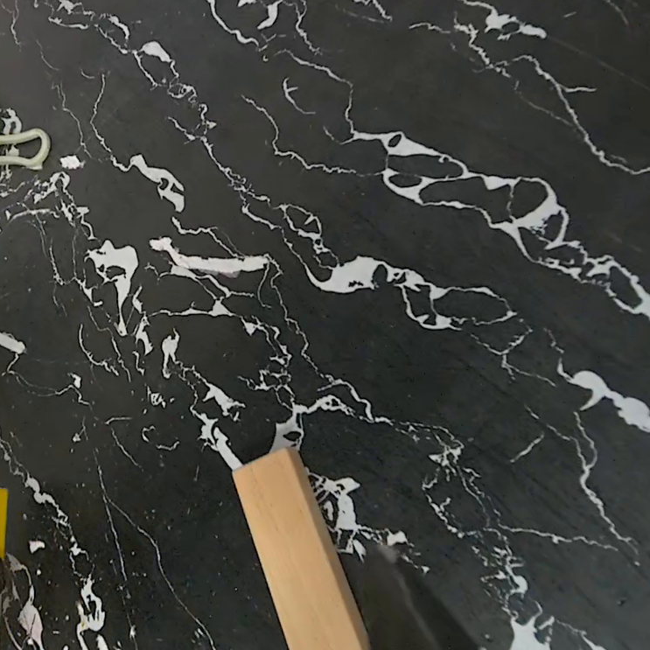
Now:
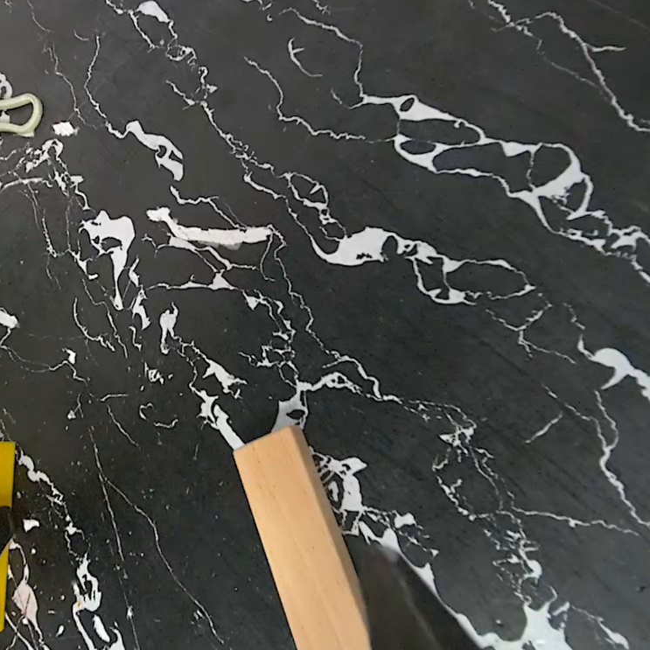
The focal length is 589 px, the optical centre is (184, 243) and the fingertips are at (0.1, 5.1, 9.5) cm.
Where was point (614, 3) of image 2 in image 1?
[585, 47]
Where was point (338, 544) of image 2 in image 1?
[333, 562]
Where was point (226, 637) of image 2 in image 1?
out of view
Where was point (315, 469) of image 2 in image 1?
[311, 489]
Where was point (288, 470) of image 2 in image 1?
[285, 490]
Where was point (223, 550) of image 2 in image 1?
[223, 570]
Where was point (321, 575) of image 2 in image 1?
[317, 592]
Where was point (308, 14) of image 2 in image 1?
[301, 55]
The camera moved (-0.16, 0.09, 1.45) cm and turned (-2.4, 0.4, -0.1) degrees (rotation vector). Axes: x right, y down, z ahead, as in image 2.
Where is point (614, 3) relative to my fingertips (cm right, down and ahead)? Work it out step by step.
Match in image 1: (585, 47)
Lens distortion: small
Without the rotation = (585, 47) rotated by (2.4, -0.4, 0.1) degrees = (585, 21)
Shift in x = 585 - 614 = -29 px
Pixels from centre = 585 - 184 = 401 px
Depth = (focal length * move right - pixels from centre * move ahead) / shift = (589 * (-0.16) - 401 * 1.45) / (-29) = (-94.24 - 581.45) / (-29) = -675.69 / (-29) = 23.3 cm
Right of the camera ~ 17.1 cm
Down from the camera ~ -8.9 cm
Offset = (right, down, depth) - fingertips = (17.1, -8.9, 23.3) - (0.1, 5.1, 9.5) = (17.0, -14.0, 13.8) cm
Would the fingertips close on that exact spot? no
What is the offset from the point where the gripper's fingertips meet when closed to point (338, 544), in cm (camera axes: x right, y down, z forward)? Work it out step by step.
Match in image 1: (333, 562)
Lens distortion: small, but non-square pixels can throw off triangulation
Estimated depth ~ 23.2 cm
Right of the camera ~ 6.1 cm
Down from the camera ~ 11.1 cm
Offset = (right, down, depth) - fingertips = (6.1, 11.1, 23.2) - (0.1, 5.1, 9.5) = (6.0, 6.0, 13.7) cm
Would the fingertips close on that exact spot? no
